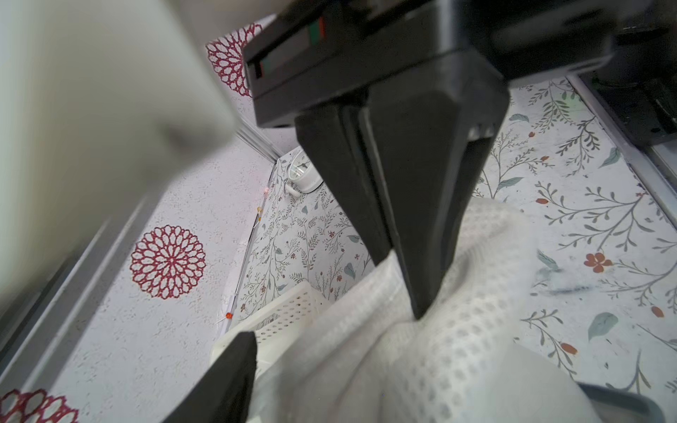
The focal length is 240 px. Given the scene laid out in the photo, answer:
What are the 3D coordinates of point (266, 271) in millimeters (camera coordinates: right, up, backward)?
(-140, -145, -593)

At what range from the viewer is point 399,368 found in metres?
0.06

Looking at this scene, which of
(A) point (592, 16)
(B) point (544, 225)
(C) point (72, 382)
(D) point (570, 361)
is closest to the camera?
(A) point (592, 16)

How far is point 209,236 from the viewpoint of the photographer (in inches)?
25.73

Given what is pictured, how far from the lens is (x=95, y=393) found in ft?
1.44

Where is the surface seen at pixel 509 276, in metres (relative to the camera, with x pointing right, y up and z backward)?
(0.054, -0.018, -0.068)

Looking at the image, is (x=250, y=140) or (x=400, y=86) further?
(x=250, y=140)

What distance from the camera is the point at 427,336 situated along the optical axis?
0.06m

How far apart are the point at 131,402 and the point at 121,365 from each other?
0.07m

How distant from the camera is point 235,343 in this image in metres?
0.08

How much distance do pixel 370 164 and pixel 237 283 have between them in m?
0.67

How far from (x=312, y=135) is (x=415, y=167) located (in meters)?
0.04

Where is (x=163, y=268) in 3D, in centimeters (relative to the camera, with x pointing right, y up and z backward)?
(-37.3, -12.9, -55.9)

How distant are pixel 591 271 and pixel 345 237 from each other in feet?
1.08

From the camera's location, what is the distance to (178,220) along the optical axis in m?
0.60

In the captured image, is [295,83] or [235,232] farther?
[235,232]

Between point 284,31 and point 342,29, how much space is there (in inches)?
0.95

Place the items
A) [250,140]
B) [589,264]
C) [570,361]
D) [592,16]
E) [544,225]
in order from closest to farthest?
1. [592,16]
2. [570,361]
3. [589,264]
4. [544,225]
5. [250,140]

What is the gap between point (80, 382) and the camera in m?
0.43

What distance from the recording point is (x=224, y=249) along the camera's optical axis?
26.60 inches

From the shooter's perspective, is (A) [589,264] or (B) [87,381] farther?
(B) [87,381]

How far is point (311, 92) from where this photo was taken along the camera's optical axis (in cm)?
7.7

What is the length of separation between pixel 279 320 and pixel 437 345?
436 millimetres
